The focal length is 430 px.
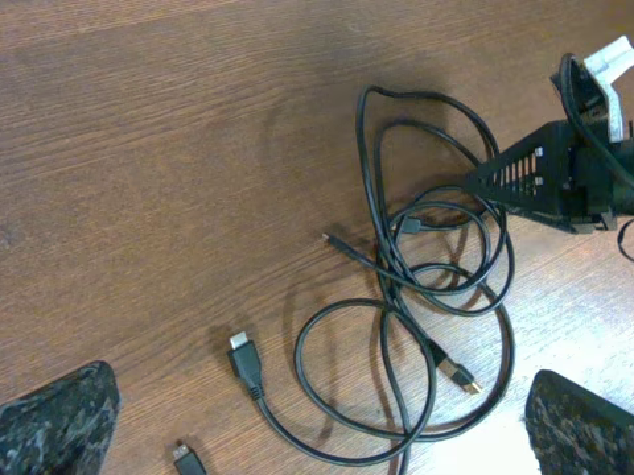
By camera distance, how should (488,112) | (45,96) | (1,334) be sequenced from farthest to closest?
1. (488,112)
2. (45,96)
3. (1,334)

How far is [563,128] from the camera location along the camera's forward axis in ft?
0.96

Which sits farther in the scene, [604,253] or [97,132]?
[604,253]

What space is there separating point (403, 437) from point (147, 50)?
0.38 meters

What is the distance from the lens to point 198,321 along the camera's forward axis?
0.33m

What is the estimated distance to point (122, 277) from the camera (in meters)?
0.32

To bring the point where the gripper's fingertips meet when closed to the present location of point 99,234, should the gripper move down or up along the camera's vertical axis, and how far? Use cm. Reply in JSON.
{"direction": "up", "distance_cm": 3.6}

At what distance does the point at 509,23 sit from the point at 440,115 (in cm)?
16.6

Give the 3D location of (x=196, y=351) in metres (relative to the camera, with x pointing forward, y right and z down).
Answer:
(0.320, -0.089, 0.085)

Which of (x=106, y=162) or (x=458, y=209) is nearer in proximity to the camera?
(x=106, y=162)

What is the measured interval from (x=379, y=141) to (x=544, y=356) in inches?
10.15

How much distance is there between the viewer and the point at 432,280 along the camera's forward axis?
15.16 inches

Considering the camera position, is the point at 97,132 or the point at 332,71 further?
the point at 332,71

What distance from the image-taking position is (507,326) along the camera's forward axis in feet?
1.29

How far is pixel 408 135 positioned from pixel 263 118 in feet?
0.46

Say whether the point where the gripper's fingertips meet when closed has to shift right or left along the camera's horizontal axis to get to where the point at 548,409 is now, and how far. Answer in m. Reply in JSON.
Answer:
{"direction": "right", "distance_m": 0.046}

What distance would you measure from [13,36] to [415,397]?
1.410 feet

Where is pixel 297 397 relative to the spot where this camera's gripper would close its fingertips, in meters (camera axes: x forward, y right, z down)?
(0.237, -0.017, 0.090)

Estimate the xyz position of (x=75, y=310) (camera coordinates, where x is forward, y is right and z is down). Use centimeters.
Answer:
(30.6, -17.0, 5.2)

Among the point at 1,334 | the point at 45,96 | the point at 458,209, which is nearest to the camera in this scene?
the point at 1,334

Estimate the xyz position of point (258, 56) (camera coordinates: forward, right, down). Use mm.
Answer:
(387, -53, -164)

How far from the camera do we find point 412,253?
38.5cm

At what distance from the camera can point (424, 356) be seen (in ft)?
1.15

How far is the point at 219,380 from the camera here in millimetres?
320

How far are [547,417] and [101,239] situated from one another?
31.4 cm

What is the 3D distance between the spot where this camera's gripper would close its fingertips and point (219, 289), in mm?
251

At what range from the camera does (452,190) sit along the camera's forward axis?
411 mm
